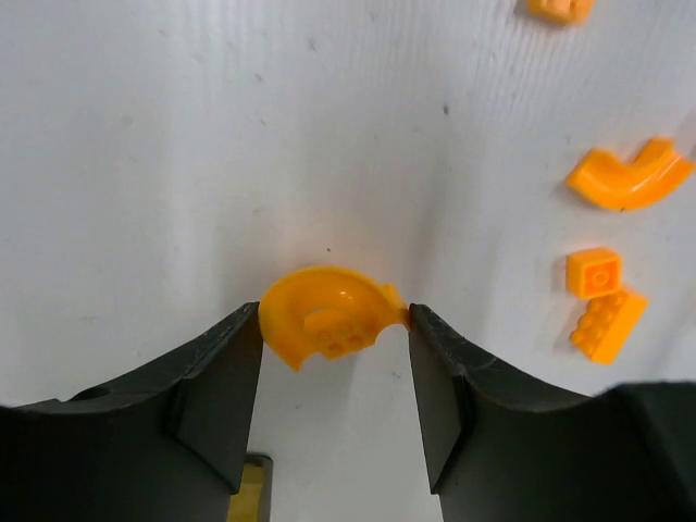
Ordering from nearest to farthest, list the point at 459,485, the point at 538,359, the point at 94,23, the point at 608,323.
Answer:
the point at 459,485, the point at 94,23, the point at 608,323, the point at 538,359

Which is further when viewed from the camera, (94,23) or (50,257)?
(50,257)

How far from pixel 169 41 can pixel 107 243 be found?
0.236 ft

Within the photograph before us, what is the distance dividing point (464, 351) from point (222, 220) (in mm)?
97

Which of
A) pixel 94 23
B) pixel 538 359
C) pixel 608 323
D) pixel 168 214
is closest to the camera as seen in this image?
pixel 94 23

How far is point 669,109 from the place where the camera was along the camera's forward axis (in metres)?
0.150

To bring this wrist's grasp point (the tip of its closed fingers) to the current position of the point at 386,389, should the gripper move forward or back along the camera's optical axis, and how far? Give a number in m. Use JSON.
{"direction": "forward", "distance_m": 0.040}

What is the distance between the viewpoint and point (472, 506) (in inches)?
3.07

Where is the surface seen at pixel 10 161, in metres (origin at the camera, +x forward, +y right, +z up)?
(0.138, -0.111, 0.035)

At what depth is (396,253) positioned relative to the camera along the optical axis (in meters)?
0.163

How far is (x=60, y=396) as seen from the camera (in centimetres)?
17.6

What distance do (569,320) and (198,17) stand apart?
18.0cm

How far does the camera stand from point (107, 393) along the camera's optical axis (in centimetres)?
7.4

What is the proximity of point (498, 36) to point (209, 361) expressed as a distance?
0.428 feet

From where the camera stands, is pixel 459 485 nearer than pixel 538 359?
Yes

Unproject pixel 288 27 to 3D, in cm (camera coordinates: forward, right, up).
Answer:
(13.0, -1.9, 7.3)

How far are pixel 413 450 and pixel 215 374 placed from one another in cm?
14.1

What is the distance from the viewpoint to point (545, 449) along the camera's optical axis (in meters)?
0.050

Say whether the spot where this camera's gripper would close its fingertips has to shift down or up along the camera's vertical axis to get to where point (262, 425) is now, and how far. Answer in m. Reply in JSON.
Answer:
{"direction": "down", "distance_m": 0.055}

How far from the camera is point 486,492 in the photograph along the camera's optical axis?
70 millimetres

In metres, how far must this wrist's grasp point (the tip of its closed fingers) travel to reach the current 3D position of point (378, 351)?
0.041

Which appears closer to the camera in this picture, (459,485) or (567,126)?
(459,485)

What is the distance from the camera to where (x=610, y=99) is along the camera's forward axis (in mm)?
147

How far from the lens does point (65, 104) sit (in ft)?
0.435

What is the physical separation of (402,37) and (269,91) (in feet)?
0.150

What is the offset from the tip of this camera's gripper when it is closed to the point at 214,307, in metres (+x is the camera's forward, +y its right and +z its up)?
(0.016, -0.047, 0.001)

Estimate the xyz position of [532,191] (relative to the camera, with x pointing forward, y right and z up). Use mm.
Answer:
(158, 68, 28)
